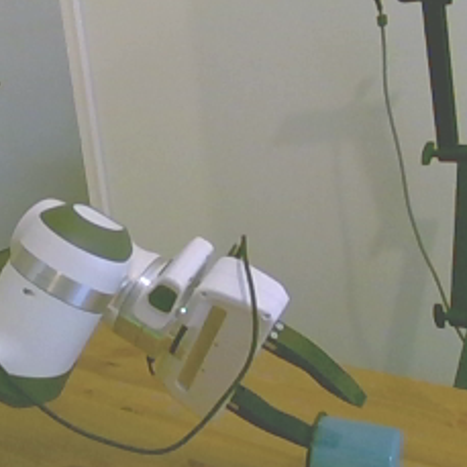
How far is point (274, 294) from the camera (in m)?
0.681
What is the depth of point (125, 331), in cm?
74.9
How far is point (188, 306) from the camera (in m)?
0.706
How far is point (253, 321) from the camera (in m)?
0.685
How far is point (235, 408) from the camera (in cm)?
78.4
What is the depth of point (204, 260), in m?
0.711
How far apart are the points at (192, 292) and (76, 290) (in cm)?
10.3
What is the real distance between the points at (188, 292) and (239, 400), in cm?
14.5
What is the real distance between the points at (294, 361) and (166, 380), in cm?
15.7
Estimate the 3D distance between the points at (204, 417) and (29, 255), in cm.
26.9
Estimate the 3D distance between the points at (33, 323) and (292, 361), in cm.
22.7
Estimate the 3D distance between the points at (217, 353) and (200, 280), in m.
0.087
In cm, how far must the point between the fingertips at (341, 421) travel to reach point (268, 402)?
7.5
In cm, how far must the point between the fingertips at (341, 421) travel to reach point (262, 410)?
7.6
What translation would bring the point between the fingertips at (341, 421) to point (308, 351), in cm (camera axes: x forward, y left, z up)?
-2.6, 3.5, 6.8
